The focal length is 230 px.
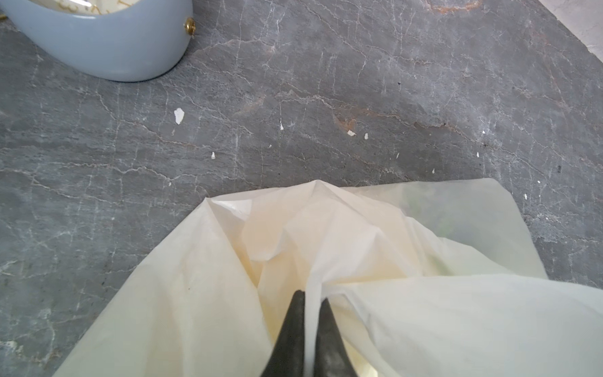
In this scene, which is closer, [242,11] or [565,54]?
[242,11]

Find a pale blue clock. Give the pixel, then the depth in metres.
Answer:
(100,36), 0.111 metres

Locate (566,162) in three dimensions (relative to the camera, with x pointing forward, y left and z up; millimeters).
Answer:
(249, -305, 27)

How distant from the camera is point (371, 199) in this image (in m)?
0.18

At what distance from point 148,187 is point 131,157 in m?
0.02

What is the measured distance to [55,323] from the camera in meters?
0.14

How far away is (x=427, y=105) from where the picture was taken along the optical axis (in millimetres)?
206

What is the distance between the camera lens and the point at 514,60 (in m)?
0.24

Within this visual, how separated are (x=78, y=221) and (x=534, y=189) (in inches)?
15.53

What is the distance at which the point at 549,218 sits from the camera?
0.776 ft

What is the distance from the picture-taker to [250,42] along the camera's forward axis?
0.17 metres

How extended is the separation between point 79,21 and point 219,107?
7.5 centimetres

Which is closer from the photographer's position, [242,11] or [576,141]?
[242,11]

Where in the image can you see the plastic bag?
(441, 317)

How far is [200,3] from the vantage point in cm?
16.4

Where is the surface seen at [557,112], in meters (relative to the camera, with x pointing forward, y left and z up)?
(0.250, -0.298, 0.083)

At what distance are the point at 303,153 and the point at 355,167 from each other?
0.05 m

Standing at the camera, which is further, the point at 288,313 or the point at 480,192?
the point at 480,192

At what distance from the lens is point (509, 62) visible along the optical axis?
23.6 cm
